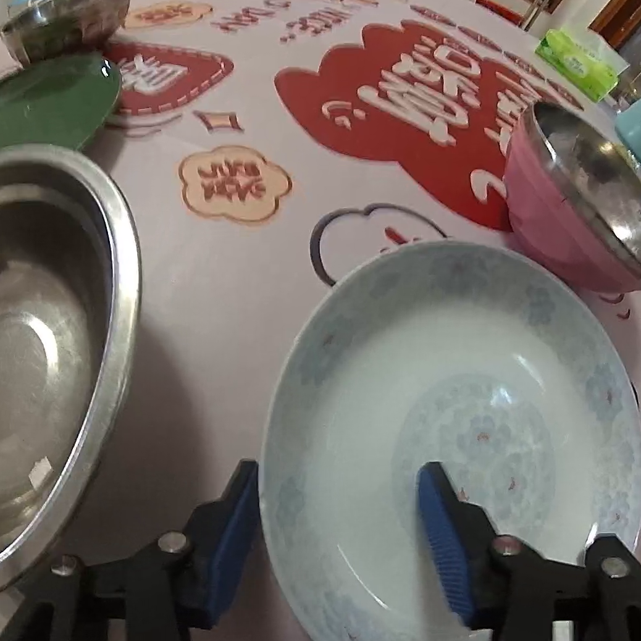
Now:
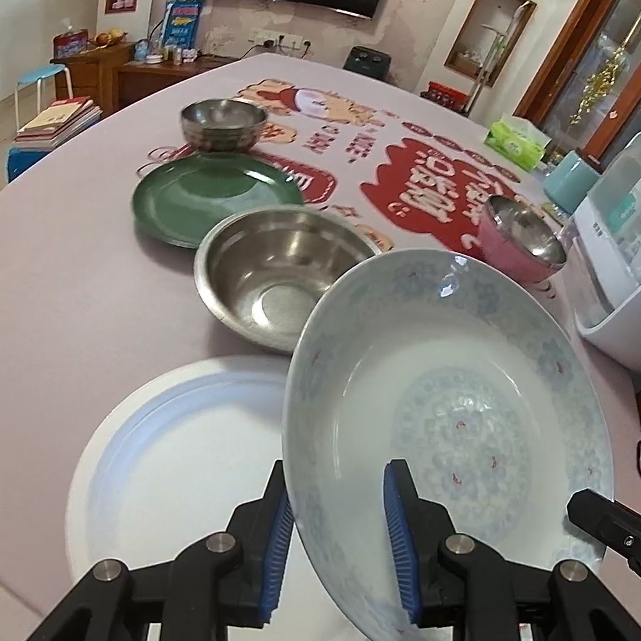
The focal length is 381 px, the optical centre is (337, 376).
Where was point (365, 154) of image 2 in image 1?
[318, 31]
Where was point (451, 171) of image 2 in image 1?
[475, 69]
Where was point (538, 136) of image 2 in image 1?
[613, 58]
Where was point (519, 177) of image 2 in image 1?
[581, 103]
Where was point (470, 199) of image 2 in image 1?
[502, 112]
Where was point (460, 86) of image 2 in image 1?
[514, 6]
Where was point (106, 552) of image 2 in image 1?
out of view
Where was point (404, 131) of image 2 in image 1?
[408, 14]
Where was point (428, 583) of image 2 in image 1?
on the gripper
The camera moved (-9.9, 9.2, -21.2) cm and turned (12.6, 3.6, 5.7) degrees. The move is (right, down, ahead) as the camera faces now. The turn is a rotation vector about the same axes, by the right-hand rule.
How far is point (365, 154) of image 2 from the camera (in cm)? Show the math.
In image 1: (318, 31)
Lens distortion: too large to triangulate
Depth ≈ 49.3 cm
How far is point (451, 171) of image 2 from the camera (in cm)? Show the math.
In image 1: (475, 69)
Lens distortion: too large to triangulate
Depth ≈ 54.8 cm
